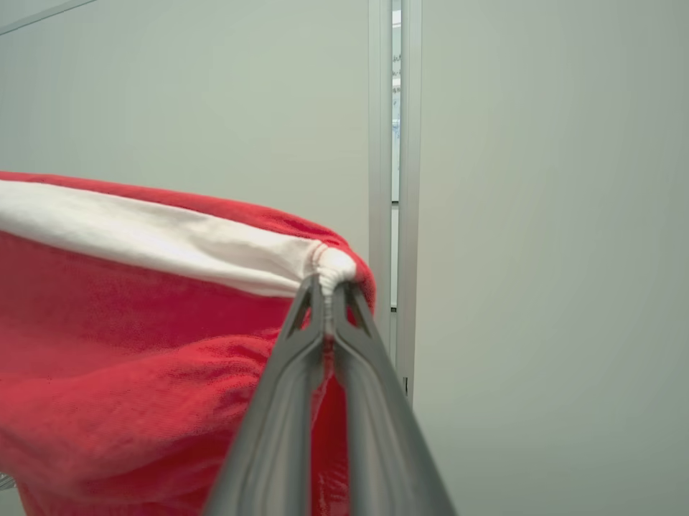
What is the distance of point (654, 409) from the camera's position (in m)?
0.45

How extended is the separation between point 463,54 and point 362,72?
131 millimetres

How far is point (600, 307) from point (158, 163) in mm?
686

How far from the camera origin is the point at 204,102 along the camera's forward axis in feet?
1.80

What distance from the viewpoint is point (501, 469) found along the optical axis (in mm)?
517

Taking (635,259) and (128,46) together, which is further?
(128,46)

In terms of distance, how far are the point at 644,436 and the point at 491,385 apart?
7.36 inches

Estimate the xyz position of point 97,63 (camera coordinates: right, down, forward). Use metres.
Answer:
(-0.431, -0.342, 0.567)

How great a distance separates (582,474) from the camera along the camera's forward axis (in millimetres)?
485

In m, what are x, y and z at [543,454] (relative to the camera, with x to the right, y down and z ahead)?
(0.272, 0.270, 0.498)

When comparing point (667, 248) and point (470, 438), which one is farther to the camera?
point (470, 438)

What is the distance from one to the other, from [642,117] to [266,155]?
470 millimetres

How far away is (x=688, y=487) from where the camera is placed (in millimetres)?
442

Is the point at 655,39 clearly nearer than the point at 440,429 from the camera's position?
Yes

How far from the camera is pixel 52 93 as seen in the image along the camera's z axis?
59.7 cm

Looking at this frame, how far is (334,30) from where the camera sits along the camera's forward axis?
0.50m

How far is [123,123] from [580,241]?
71.8 cm

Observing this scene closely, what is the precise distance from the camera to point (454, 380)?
1.689 ft

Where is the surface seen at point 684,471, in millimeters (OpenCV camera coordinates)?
(421, 265, 443)

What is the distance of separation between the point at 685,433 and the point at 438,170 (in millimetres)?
442

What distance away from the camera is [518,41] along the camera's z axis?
0.43m
